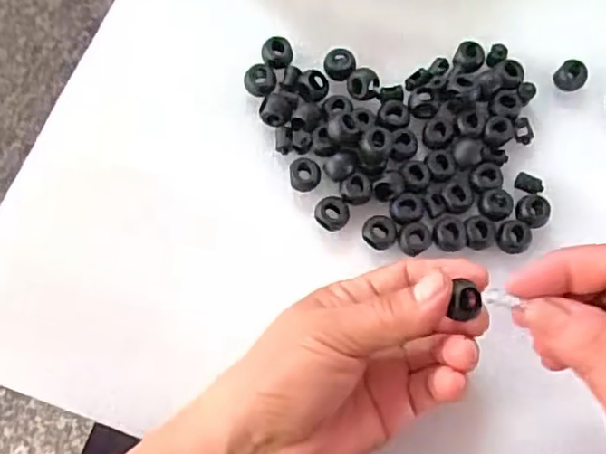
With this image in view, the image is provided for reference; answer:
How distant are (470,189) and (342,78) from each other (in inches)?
3.72

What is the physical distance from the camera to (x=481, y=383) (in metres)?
0.32

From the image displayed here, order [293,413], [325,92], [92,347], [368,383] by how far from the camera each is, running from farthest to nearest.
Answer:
[325,92] → [92,347] → [368,383] → [293,413]

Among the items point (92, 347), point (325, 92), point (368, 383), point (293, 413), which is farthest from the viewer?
point (325, 92)

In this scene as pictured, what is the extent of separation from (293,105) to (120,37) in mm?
103

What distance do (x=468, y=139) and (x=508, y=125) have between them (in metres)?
0.02

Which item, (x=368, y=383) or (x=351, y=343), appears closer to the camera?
(x=351, y=343)

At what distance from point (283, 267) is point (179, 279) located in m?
0.06

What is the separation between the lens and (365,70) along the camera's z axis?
0.34m

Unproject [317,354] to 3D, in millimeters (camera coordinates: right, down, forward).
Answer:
(6, 52, 248)

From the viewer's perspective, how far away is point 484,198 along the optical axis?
0.33 m

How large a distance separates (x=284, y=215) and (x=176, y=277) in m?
0.07

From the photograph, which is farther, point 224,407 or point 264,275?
point 264,275

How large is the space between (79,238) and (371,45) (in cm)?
19.5

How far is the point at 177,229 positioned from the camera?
328 mm

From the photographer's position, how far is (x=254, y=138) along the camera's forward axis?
0.34 metres

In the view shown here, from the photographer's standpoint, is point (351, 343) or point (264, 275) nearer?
point (351, 343)

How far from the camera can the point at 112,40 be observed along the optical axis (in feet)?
1.11

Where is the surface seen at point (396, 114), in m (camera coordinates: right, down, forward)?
(0.052, -0.062, 0.339)

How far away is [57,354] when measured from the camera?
304mm

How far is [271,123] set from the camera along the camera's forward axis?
33.7 centimetres

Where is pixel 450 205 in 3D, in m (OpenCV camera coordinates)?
(0.078, -0.011, 0.325)

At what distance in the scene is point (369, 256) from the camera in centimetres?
32.5
